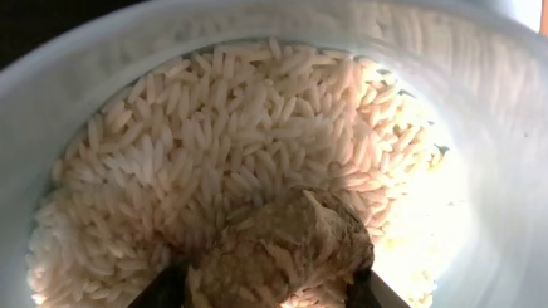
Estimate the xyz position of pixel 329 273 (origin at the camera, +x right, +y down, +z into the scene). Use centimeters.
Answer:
(1.2, 2.5, 8.6)

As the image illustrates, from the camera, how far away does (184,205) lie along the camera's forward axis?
8.6 cm

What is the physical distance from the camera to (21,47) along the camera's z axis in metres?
0.082

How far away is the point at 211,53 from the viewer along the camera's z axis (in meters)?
0.080

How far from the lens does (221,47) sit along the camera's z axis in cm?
7.8

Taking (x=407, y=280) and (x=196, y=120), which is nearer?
(x=196, y=120)

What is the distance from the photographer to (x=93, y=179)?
82mm

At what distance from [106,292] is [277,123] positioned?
52mm

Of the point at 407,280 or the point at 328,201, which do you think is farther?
the point at 407,280

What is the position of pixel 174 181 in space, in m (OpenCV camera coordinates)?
(-0.021, 0.006, 0.084)

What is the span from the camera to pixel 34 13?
3.12 inches

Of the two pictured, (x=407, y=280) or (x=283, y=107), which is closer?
(x=283, y=107)

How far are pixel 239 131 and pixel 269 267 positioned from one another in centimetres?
2.8

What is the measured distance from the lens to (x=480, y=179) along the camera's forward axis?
9.3 centimetres

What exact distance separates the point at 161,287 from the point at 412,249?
6.3 centimetres

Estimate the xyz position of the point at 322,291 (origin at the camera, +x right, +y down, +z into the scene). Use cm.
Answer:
(1.0, 2.9, 8.8)

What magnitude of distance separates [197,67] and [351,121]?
0.113 feet

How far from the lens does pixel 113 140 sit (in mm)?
80

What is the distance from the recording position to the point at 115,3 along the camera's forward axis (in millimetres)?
80

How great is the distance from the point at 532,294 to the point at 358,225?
0.126 feet

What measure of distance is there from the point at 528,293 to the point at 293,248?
51mm
